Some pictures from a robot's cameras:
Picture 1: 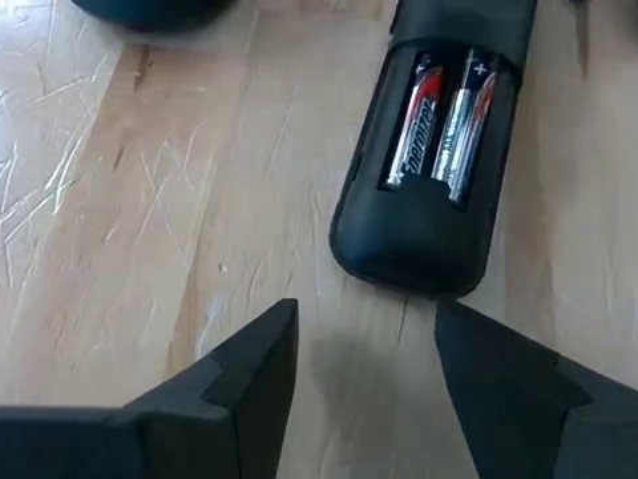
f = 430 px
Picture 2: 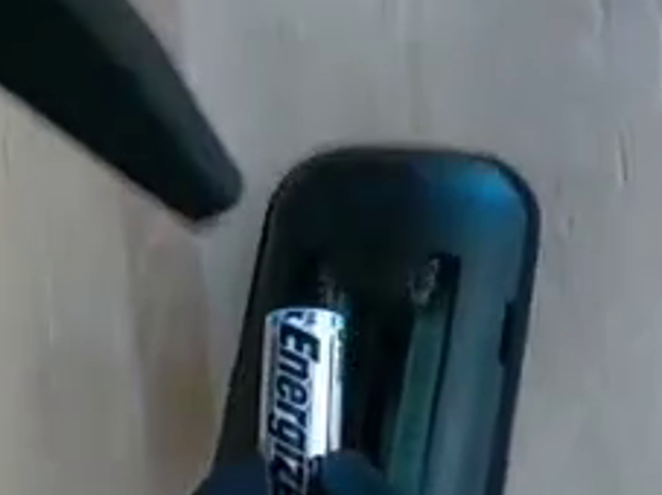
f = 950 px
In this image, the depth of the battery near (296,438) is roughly 10.1 cm.
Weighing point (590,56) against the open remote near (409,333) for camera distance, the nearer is the open remote near (409,333).
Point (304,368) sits 10.4 cm from the camera.
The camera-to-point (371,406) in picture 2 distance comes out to 12.5 cm.
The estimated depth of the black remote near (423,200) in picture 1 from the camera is 11.1 cm.
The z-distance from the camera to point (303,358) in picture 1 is 11.6 cm.
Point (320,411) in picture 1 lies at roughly 11.2 cm from the camera.
